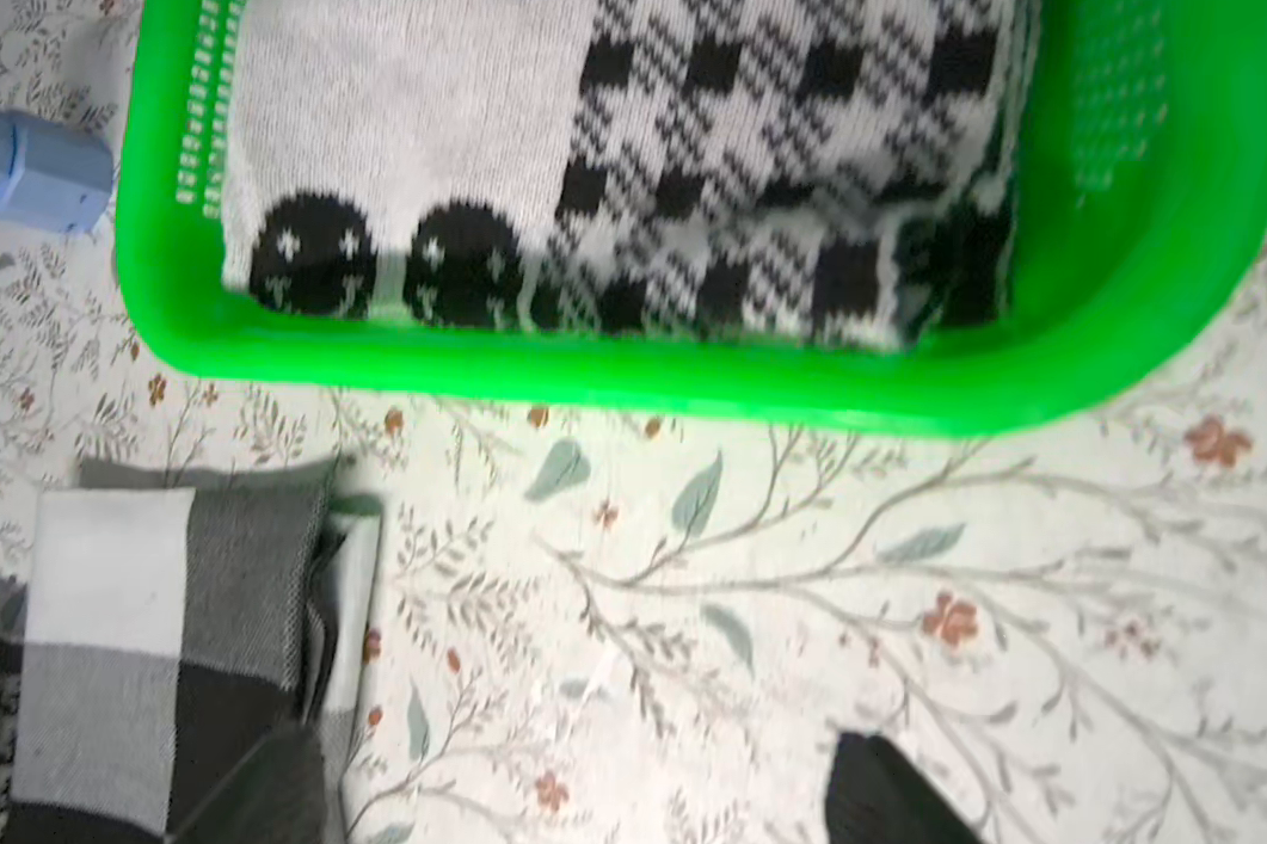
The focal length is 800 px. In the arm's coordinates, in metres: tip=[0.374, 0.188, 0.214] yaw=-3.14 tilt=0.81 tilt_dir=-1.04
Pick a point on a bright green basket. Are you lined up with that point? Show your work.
Bright green basket: pixel (1155, 127)
Spot straight below the gripper: (874, 601)
Error right in the image ≈ 0.083 m
Error up in the image ≈ 0.110 m
Image right, in the arm's axes = (cos(yaw), sin(yaw)) = (cos(-3.14), sin(-3.14)) = (-1.000, -0.002)
Image up, in the arm's axes = (-sin(yaw), cos(yaw)) = (0.002, -1.000)
Move = error right * image right + error up * image up = 0.083 * (-1.000, -0.002) + 0.110 * (0.002, -1.000) = (-0.083, -0.110) m
New position = tip + move = (0.374, 0.188) + (-0.083, -0.110) = (0.291, 0.078) m
Distance to move = sqrt((-0.083)^2 + (-0.110)^2) = 0.138 m
Lined up (within 0.02 m)? 0.138 >= 0.02, so no
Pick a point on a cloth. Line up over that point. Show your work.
Cloth: pixel (637, 42)
Spot straight below the gripper: (874, 601)
Error right in the image ≈ -0.060 m
Error up in the image ≈ 0.181 m
Image right, in the arm's axes = (cos(yaw), sin(yaw)) = (cos(-3.14), sin(-3.14)) = (-1.000, -0.002)
Image up, in the arm's axes = (-sin(yaw), cos(yaw)) = (0.002, -1.000)
Move = error right * image right + error up * image up = -0.060 * (-1.000, -0.002) + 0.181 * (0.002, -1.000) = (0.060, -0.181) m
New position = tip + move = (0.374, 0.188) + (0.060, -0.181) = (0.434, 0.007) m
Distance to move = sqrt(0.060^2 + (-0.181)^2) = 0.191 m
Lined up already (within 0.02 m)? 0.191 >= 0.02, so no
